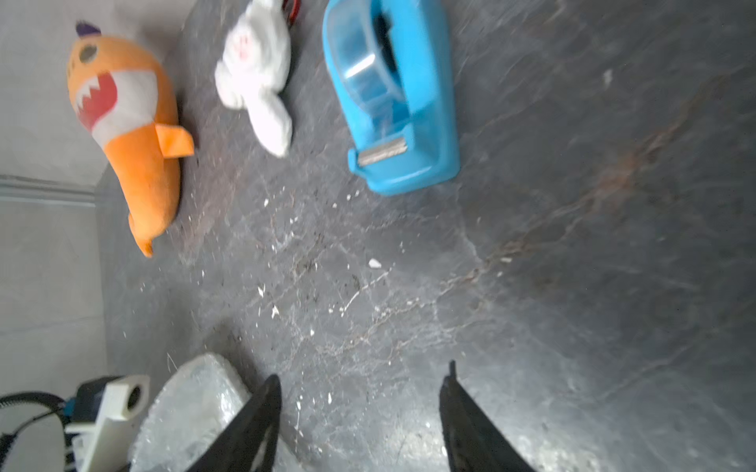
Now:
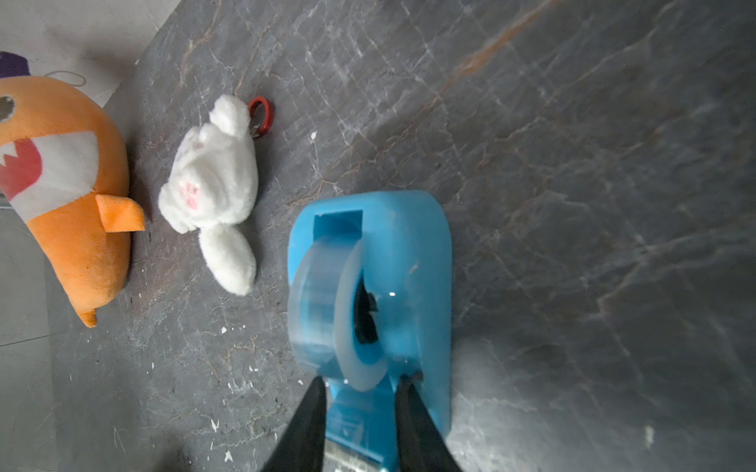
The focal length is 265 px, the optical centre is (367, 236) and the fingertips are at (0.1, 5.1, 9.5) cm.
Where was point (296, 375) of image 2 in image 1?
[331, 201]
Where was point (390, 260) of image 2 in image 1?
out of view
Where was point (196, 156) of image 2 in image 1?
[246, 19]
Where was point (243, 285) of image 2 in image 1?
[282, 141]
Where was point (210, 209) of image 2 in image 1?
[258, 58]
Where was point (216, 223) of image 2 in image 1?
[261, 84]
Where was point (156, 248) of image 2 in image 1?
[203, 168]
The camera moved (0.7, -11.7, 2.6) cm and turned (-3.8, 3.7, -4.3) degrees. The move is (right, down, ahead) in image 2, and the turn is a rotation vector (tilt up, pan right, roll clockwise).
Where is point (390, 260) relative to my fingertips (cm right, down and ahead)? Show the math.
Same point in image 1: out of view, so can't triangulate
Depth ≈ 8.3 cm
Right of the camera = (x - centre x) × depth / focal length = (390 - 367) × 8.3 / 265 = 0.7 cm
Down from the camera = (y - centre y) × depth / focal length = (260 - 236) × 8.3 / 265 = 0.8 cm
Offset = (right, down, depth) - fingertips = (0.7, 0.8, 8.3) - (0.1, 5.1, 9.5) = (0.6, -4.3, -1.2) cm
Between the fingers? no
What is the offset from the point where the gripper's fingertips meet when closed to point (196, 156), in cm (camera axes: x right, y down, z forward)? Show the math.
Same point in image 1: (246, 19)
Lens distortion: small, but non-square pixels can throw off triangulation
Depth ≈ 14.6 cm
Right of the camera ≈ -9.4 cm
Down from the camera ≈ -4.1 cm
Offset = (right, down, depth) - fingertips = (-9.4, -4.1, 14.6) - (0.1, 5.1, 9.5) = (-9.5, -9.2, 5.1) cm
Between the fingers? no
